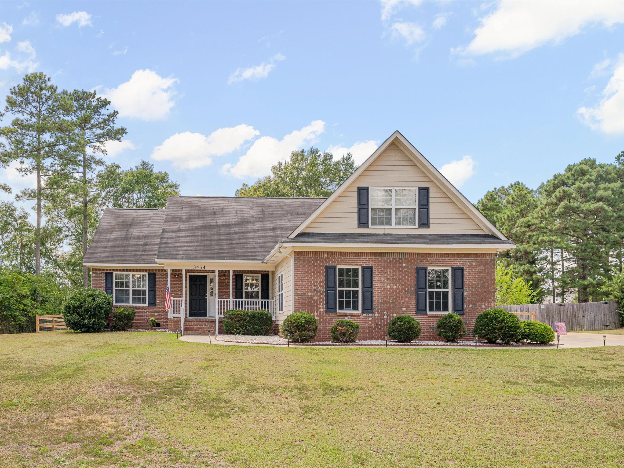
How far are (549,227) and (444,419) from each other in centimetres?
3422

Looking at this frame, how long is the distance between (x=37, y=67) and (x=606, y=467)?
36857 mm

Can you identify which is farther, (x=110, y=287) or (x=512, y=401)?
(x=110, y=287)

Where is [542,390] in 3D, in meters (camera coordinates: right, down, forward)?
(4.53, 3.08, 10.05)

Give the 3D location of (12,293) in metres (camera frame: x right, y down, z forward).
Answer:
(-14.96, 2.99, 25.07)

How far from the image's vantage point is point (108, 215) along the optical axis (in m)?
28.0

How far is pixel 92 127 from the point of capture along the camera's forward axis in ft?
118

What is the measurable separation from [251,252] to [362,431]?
14821 mm

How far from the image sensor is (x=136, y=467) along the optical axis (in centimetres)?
610

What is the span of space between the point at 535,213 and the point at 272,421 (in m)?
36.7

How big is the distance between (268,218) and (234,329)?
717 centimetres

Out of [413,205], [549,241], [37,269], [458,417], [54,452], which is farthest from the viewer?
[549,241]

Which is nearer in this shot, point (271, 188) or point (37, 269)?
point (37, 269)

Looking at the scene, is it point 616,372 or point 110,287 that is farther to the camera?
point 110,287

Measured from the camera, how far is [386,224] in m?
18.0

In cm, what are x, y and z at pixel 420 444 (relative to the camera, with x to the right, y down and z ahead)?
(150, 292, 706)

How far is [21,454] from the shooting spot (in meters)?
6.40

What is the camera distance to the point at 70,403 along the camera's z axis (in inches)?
337

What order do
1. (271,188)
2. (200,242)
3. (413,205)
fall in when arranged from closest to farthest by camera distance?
(413,205) < (200,242) < (271,188)

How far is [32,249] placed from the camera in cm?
3364

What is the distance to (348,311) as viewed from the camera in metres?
17.1

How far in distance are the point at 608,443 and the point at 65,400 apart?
28.2ft

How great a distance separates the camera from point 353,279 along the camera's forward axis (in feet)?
57.0
